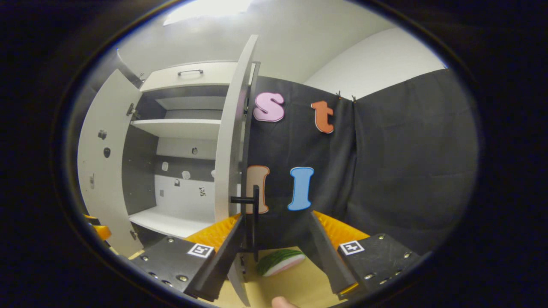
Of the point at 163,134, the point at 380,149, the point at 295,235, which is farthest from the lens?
the point at 295,235

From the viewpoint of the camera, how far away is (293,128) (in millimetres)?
808

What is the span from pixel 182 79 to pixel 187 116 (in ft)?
0.94

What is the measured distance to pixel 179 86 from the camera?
1.156 ft

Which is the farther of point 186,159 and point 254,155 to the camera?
point 254,155

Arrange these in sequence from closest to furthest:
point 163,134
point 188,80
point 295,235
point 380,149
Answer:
point 188,80, point 163,134, point 380,149, point 295,235

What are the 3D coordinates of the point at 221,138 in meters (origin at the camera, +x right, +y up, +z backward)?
(-0.057, 0.022, -0.135)

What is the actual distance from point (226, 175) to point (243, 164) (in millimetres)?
245

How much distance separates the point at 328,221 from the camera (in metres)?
0.11

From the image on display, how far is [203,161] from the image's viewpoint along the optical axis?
63.9 cm

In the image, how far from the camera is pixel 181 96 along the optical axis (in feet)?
1.42

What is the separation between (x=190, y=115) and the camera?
599 mm

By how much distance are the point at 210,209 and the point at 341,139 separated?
3.047 feet

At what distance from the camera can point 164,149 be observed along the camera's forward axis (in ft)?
1.89

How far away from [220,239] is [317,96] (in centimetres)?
104.6

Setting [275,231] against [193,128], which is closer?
[193,128]

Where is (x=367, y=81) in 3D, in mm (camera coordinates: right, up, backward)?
(756, 703, -781)

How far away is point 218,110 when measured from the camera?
24.49 inches

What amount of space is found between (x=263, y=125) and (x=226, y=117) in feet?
2.16

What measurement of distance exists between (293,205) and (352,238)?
0.76 m

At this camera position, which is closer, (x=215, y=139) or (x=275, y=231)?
(x=215, y=139)

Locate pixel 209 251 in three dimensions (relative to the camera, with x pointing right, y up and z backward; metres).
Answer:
(-0.042, -0.069, -0.062)

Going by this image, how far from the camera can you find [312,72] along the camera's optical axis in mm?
1564
